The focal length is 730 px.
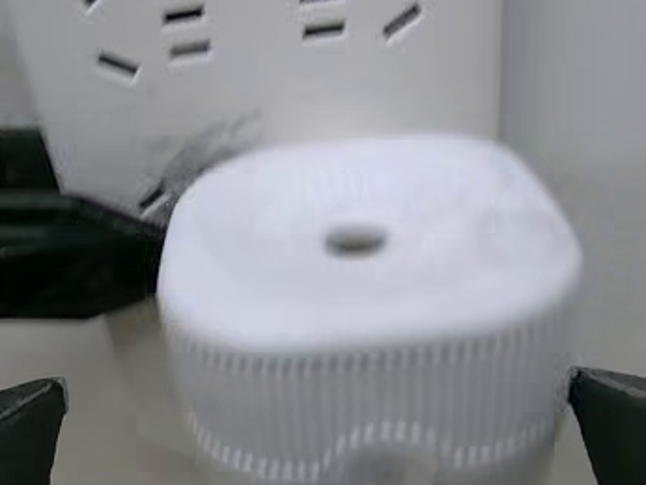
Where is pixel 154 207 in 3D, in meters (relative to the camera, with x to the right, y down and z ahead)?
(-0.035, -0.007, 0.150)

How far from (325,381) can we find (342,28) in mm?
74

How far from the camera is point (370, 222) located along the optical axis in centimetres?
10.7

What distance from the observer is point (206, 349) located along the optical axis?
8.8cm

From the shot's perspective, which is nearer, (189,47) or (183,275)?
(183,275)

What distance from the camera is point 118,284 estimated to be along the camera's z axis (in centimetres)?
14.7

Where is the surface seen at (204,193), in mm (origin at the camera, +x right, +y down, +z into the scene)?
(-19, -8, 120)

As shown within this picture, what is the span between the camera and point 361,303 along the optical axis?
0.288 feet

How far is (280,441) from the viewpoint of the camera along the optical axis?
89mm

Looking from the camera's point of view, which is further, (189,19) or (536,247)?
(189,19)

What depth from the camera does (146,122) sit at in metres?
0.142

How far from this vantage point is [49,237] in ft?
0.462

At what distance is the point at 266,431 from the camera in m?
0.089

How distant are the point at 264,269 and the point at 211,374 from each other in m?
0.016

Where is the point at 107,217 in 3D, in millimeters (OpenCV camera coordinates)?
(-43, -5, 145)

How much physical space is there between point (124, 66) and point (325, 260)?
6.5cm

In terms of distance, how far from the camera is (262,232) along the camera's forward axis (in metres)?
0.107

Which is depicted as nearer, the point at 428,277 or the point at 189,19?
the point at 428,277

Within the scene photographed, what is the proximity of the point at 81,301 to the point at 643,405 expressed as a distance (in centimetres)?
10.6
